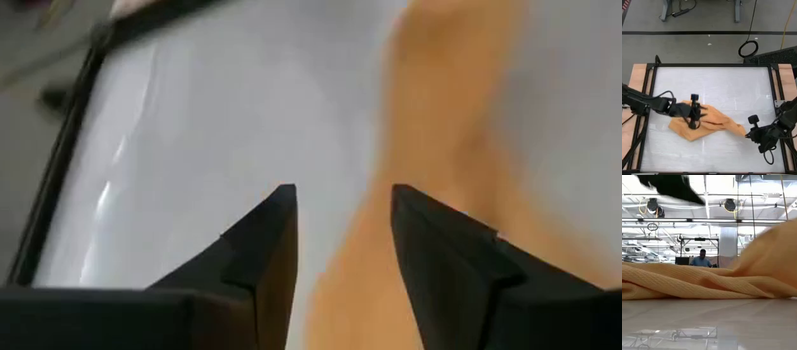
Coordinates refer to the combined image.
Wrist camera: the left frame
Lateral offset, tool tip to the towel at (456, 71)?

right 11.5 cm

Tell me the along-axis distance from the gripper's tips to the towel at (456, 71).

approx. 25.2 cm

